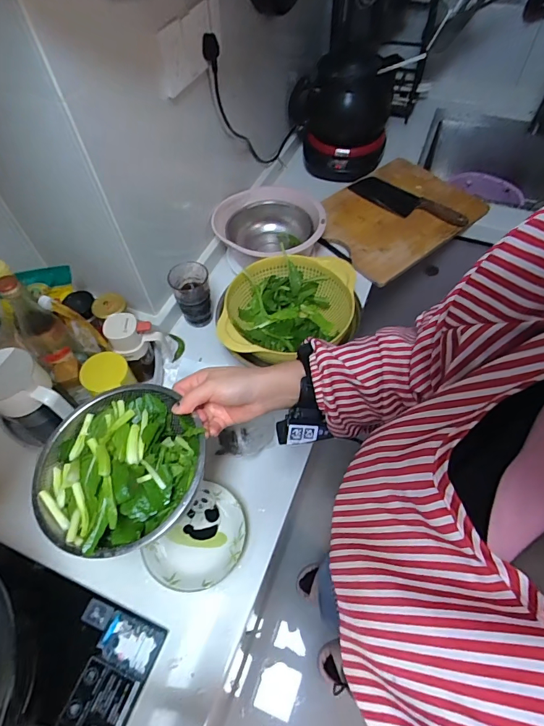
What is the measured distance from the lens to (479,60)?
116.7 cm

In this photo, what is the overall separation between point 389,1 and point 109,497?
132.6 centimetres

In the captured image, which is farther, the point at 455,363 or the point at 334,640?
the point at 334,640

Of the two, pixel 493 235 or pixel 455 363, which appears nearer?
pixel 455 363

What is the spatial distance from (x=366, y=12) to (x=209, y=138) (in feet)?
1.861

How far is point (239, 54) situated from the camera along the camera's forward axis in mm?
933

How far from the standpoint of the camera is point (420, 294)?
3.917 feet

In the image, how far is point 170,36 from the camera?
0.602 m

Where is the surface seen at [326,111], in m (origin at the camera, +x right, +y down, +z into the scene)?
(0.138, -0.632, 1.033)

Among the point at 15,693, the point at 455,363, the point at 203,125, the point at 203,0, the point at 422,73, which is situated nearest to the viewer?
the point at 455,363

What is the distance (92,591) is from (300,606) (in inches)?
30.44

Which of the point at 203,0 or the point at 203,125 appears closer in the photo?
the point at 203,0

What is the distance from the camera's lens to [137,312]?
80.2 cm

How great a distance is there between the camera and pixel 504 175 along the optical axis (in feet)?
3.975

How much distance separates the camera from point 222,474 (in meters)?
0.671

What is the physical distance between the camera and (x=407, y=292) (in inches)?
46.79

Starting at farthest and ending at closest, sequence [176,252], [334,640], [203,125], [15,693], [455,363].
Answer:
1. [334,640]
2. [176,252]
3. [203,125]
4. [15,693]
5. [455,363]

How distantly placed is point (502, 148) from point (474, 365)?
3.998 feet

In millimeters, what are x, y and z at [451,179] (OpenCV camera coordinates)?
(541, -554, 1238)

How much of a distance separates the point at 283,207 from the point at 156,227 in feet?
0.949

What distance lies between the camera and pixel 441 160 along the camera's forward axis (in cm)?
122.9

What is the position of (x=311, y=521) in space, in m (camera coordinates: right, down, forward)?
(0.123, 0.489, 1.271)

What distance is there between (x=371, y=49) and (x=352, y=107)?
288 mm
